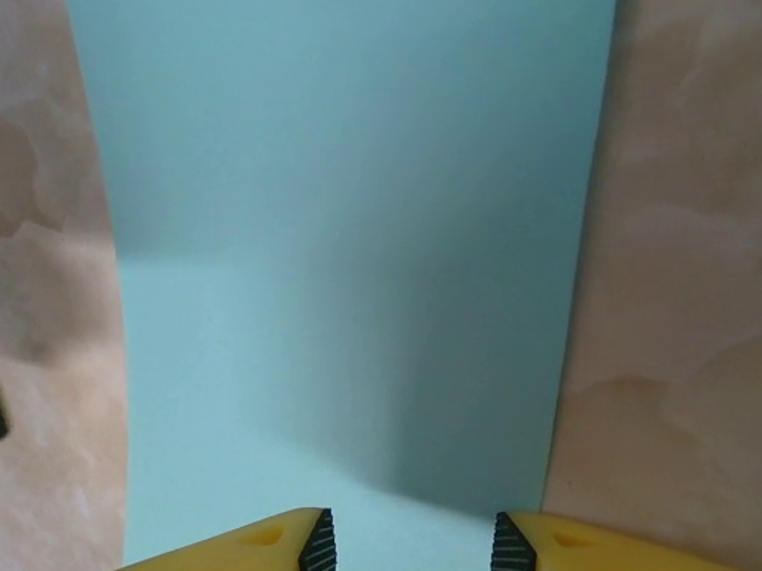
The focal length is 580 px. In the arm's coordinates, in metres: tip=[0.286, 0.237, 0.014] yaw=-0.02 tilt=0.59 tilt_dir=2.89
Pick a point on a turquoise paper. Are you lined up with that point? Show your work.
Turquoise paper: at (346, 139)
Going straight down, the gripper lands at: (439, 517)
Error right in the image: about -0.015 m
Error up in the image: about 0.061 m
Image right, in the arm's axes = (cos(yaw), sin(yaw)) = (cos(-0.02), sin(-0.02)) = (1.000, -0.020)
Image up, in the arm's axes = (-sin(yaw), cos(yaw)) = (0.020, 1.000)
Move = error right * image right + error up * image up = -0.015 * (1.000, -0.020) + 0.061 * (0.020, 1.000) = (-0.014, 0.061) m
Target = tip + move = (0.286, 0.237) + (-0.014, 0.061) = (0.272, 0.298) m
Distance to move = sqrt((-0.014)^2 + 0.061^2) = 0.063 m
Lined up (within 0.02 m)? 0.063 >= 0.02, so no
